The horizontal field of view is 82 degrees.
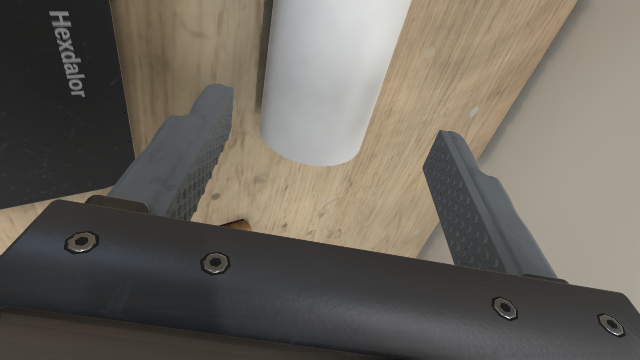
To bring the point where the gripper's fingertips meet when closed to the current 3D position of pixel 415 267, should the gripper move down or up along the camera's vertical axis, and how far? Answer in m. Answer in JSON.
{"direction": "down", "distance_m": 0.037}

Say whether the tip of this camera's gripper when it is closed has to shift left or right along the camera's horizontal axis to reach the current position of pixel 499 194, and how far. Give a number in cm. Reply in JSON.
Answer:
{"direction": "right", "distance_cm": 5.2}

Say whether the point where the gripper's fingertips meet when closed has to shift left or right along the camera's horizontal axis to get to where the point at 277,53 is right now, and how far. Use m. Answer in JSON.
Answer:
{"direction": "left", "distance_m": 0.029}

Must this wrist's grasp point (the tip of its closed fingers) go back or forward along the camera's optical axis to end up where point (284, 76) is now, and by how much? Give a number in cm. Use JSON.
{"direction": "forward", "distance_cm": 4.9}

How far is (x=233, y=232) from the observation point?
0.07 metres

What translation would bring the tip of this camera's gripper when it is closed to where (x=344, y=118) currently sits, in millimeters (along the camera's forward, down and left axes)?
(59, -15, -8)

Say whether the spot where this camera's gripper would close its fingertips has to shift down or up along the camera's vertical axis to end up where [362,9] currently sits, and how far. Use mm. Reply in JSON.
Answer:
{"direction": "up", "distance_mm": 58}

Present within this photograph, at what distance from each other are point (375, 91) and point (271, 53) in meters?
0.06

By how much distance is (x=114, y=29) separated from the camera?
0.17 meters

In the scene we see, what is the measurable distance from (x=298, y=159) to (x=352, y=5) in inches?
3.72

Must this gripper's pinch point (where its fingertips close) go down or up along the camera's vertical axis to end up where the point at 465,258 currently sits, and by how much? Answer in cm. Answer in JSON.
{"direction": "down", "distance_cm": 4.5}

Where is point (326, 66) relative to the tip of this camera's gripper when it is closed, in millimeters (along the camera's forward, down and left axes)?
(35, -37, 3)

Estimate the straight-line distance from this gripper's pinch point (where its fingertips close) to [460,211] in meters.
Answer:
0.06

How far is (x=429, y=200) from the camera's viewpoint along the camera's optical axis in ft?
1.77

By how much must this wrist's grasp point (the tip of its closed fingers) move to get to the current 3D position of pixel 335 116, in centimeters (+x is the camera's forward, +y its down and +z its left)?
(5.6, -1.5, -0.3)

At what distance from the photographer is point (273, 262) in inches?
2.44

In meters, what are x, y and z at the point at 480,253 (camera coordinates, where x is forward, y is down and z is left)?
(0.104, 0.021, -0.046)

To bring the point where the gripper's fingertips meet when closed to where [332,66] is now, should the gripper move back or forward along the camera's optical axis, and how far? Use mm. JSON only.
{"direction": "forward", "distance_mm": 35}

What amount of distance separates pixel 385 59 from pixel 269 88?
0.224 ft

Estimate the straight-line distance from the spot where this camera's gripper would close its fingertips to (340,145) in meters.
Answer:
0.07
